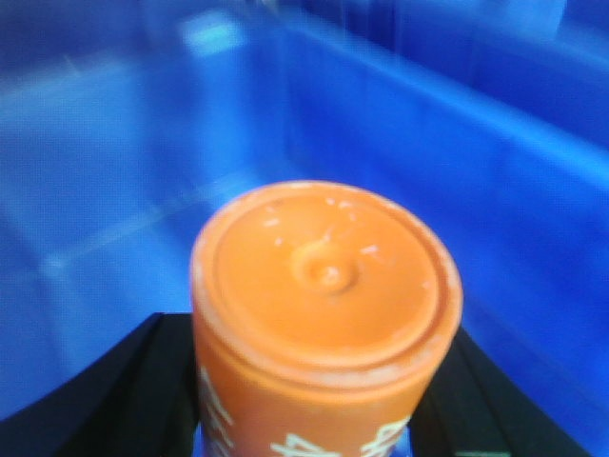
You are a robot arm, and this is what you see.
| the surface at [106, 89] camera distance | 379mm |
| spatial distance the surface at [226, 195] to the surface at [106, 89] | 152mm |
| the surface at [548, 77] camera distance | 381mm |
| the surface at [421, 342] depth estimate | 74mm |
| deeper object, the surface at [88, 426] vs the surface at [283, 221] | The surface at [283, 221] |
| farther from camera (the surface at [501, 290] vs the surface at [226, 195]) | The surface at [226, 195] |
